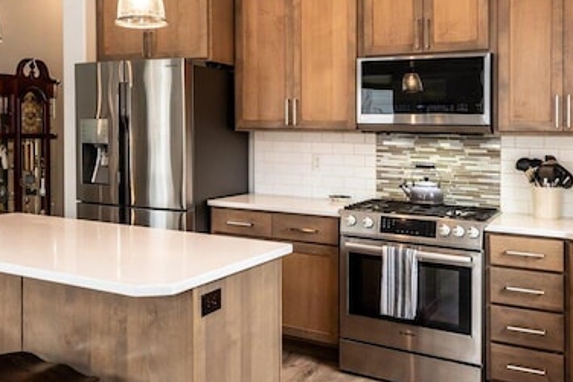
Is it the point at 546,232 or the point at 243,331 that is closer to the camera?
the point at 243,331

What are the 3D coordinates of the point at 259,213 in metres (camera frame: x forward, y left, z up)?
(3.90, 0.17, -0.14)

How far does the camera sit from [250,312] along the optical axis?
7.61ft

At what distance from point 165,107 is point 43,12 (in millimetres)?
3054

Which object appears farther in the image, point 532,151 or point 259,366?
point 532,151

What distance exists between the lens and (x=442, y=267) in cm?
334

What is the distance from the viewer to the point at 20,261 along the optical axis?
207 centimetres

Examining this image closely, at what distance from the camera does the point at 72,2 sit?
14.0 ft

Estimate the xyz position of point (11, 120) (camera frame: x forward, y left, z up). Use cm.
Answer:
(535, 249, 63)

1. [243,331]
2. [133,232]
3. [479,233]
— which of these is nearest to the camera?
[243,331]

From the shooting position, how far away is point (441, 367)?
337 centimetres

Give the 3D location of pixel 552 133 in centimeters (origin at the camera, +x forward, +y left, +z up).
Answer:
(337, -140, 31)

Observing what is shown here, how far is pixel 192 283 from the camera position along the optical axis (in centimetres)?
187

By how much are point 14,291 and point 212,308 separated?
847 millimetres

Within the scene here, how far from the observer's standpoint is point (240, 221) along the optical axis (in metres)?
3.96

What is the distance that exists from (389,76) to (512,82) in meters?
0.68

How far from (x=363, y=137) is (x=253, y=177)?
901mm

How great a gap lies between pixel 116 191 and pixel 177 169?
49cm

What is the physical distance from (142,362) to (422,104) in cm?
226

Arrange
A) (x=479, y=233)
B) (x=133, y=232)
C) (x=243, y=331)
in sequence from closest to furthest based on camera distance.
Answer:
(x=243, y=331)
(x=133, y=232)
(x=479, y=233)

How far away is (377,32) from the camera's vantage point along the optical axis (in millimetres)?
3720

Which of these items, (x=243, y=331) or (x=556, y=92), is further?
(x=556, y=92)

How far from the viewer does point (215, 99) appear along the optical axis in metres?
4.05
